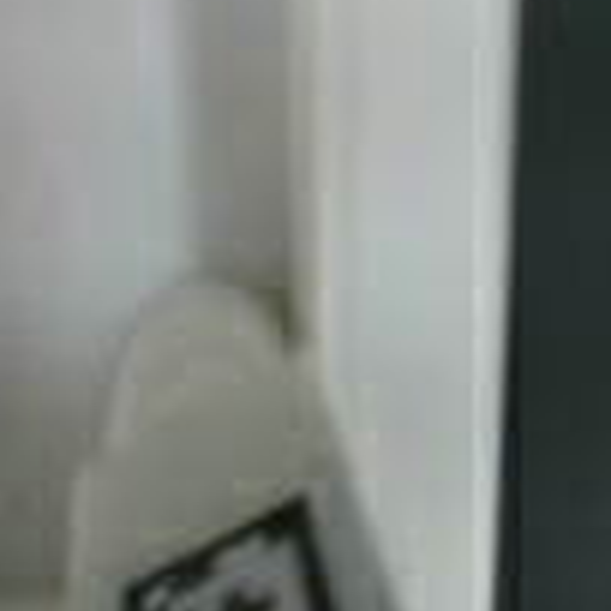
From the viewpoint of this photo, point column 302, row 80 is 132 millimetres away.
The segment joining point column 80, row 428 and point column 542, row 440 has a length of 75 millimetres.
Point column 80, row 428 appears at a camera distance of 144 millimetres.
